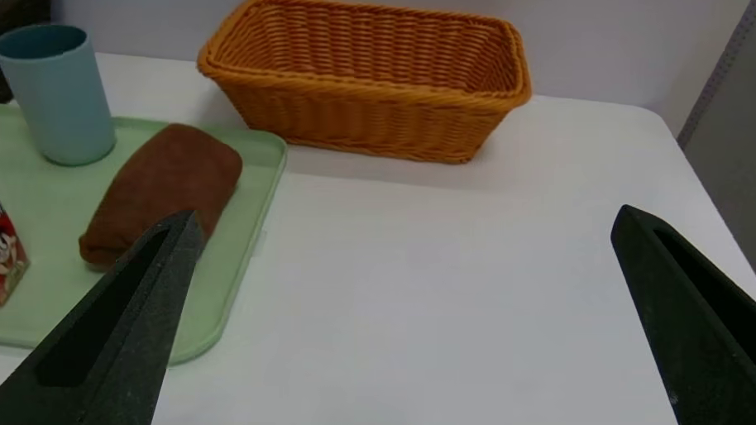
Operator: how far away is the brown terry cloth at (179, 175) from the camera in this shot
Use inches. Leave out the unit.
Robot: 15.5
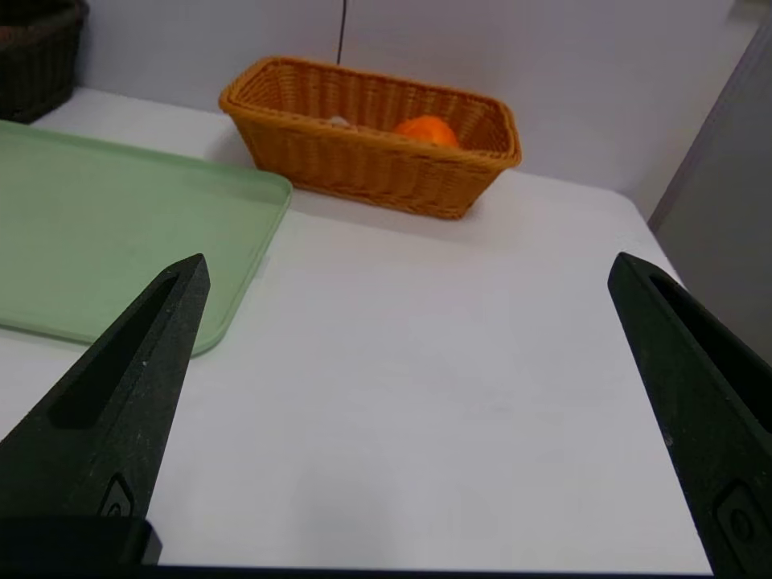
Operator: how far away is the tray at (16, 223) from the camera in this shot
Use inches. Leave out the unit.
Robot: 16.8
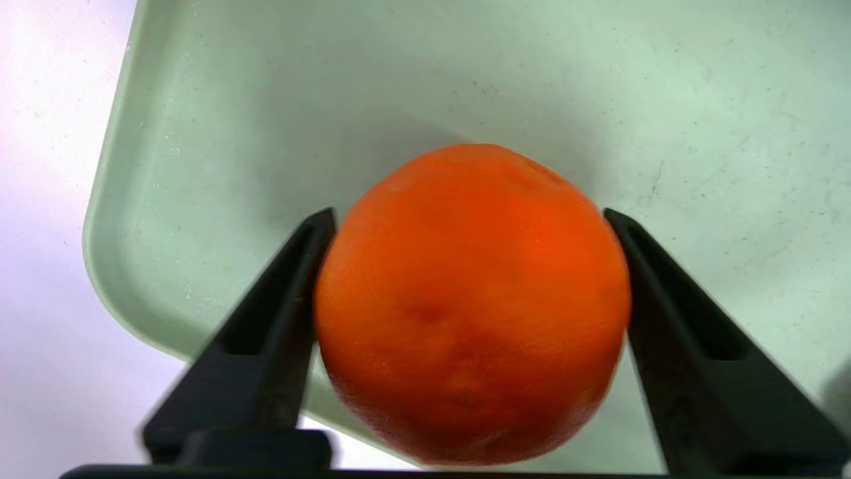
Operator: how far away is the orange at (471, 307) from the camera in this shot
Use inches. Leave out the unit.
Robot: 2.9
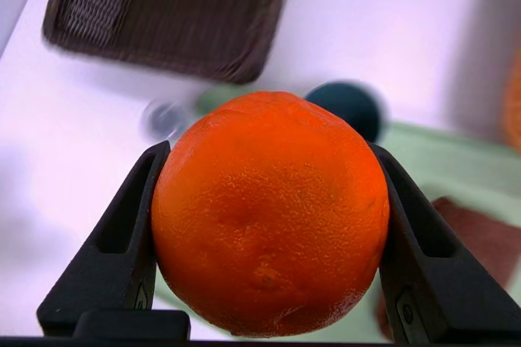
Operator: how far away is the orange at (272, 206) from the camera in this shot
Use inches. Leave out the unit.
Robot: 3.0
